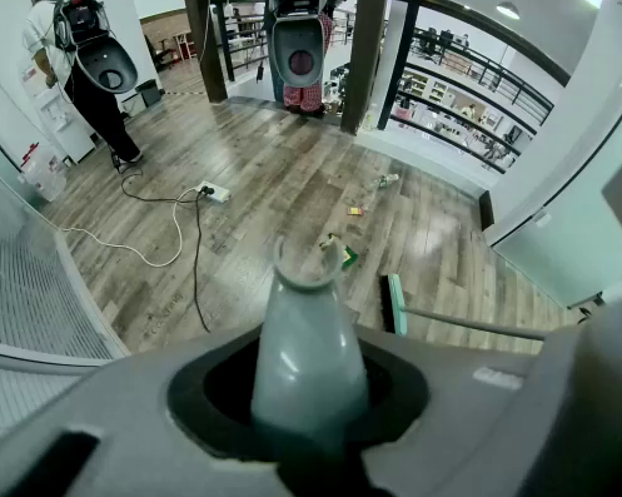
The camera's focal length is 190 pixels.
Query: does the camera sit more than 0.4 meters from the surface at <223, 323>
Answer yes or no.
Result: yes
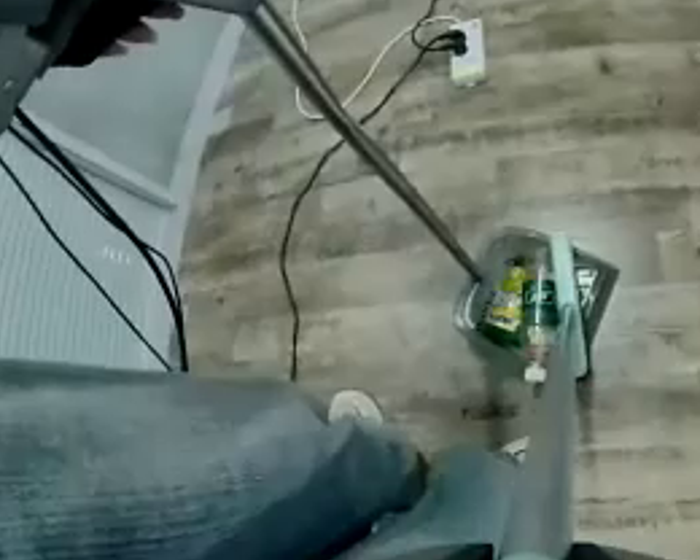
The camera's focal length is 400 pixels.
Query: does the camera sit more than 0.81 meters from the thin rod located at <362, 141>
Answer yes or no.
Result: no
